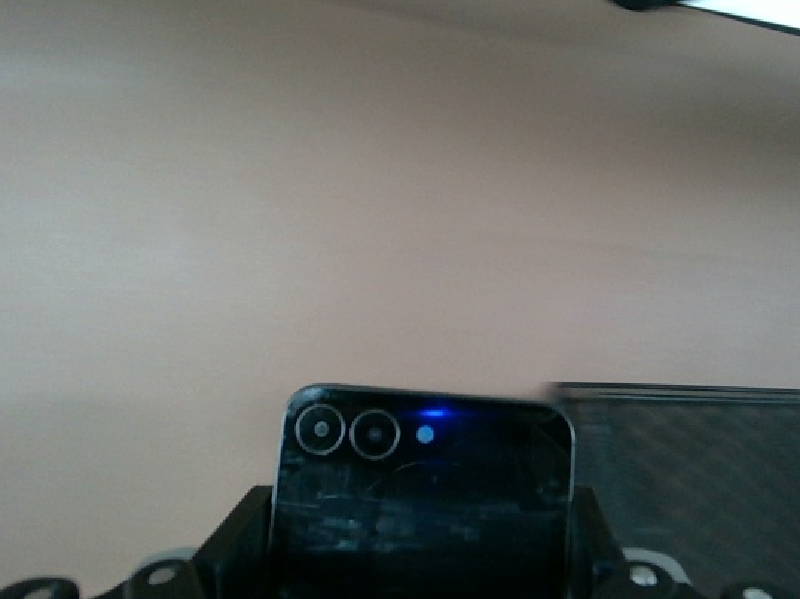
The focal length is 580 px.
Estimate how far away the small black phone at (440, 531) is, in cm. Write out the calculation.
Physical size ≈ 7.1 cm
Endpoints: (273, 517), (567, 542)
Apparent size = √((567 - 273)² + (542 - 517)²) = 295 px
Distance from the camera = focal length · physical size / apparent size = 580 · 7.1 / 295 = 14.0 cm
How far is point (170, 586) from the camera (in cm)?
10.6
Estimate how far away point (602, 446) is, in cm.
37.2
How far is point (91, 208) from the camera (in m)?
0.311
